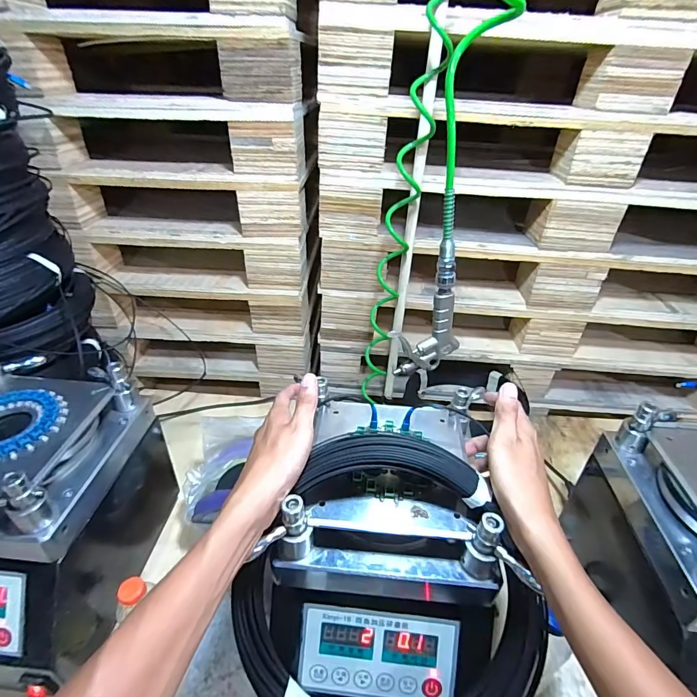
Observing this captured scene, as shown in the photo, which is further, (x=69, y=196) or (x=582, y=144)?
(x=69, y=196)

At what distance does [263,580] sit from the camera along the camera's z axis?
1.332 ft

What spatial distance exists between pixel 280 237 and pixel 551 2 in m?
0.859

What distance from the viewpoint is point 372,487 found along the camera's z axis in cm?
41.3

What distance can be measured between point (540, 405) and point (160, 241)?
0.965m

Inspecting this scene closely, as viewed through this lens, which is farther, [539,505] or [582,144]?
[582,144]

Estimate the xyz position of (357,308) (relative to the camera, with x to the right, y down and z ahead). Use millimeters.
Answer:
(20, -89, 915)

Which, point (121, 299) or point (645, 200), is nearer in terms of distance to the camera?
point (645, 200)

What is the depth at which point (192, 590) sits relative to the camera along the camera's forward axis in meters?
0.295

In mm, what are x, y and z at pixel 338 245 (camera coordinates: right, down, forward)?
(-21, -210, 840)

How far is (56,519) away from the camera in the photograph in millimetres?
417

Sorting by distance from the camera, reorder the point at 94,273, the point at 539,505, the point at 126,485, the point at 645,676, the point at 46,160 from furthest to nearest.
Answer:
the point at 94,273
the point at 46,160
the point at 126,485
the point at 539,505
the point at 645,676

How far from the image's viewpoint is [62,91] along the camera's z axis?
30.73 inches

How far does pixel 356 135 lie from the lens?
72.9 centimetres

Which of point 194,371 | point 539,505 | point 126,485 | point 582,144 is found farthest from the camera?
point 194,371

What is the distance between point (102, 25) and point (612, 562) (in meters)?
1.160

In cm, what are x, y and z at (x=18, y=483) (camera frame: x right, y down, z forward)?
(-30.6, 12.5, 38.1)

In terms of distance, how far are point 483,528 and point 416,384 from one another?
628mm

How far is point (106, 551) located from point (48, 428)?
0.819 feet

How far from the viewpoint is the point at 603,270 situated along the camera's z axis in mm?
822

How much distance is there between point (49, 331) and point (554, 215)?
0.932 metres

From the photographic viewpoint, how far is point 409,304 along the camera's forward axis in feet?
2.797

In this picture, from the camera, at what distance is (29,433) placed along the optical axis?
0.451 meters
